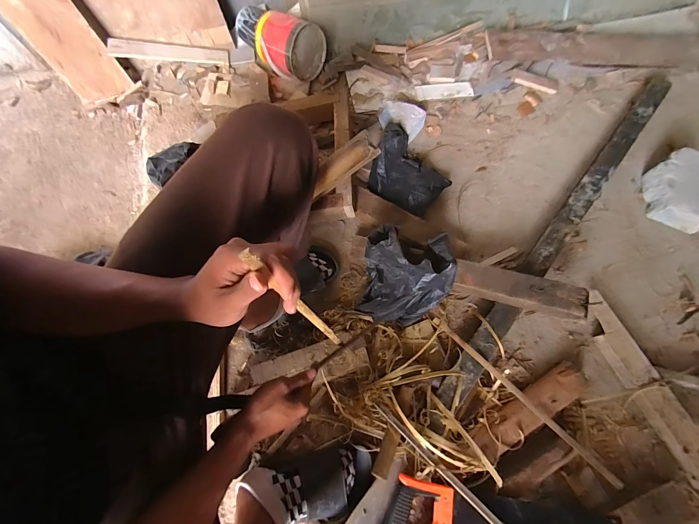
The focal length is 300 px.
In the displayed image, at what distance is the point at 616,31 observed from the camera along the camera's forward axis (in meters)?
1.010

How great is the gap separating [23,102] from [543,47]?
178.8 cm

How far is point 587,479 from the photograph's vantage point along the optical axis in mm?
606

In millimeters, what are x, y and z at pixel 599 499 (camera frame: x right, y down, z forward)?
(477, 453, 582)

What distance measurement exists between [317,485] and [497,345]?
455 millimetres

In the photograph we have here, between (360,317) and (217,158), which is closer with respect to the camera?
(217,158)

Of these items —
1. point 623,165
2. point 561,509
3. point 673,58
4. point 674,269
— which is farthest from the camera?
point 673,58

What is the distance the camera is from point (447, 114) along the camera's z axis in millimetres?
958

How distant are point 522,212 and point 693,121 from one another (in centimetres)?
63.3

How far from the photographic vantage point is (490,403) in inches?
25.50

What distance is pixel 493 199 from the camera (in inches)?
33.40

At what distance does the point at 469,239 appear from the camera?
2.690 feet

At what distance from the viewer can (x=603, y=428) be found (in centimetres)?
64.7

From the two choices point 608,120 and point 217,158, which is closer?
point 217,158

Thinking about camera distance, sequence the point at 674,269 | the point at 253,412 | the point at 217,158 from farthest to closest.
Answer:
the point at 674,269 > the point at 253,412 > the point at 217,158

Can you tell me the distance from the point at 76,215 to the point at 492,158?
4.105ft

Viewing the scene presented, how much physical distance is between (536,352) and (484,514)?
0.346 metres

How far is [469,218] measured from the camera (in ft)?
2.746

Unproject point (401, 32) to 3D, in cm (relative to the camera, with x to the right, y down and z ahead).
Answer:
(17.7, -77.7, 103.3)

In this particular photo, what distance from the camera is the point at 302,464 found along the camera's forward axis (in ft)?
2.079

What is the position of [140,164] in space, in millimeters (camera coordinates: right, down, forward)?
(-657, -306, 959)

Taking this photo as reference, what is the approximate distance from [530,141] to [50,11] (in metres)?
1.412

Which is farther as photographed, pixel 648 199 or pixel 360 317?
pixel 648 199
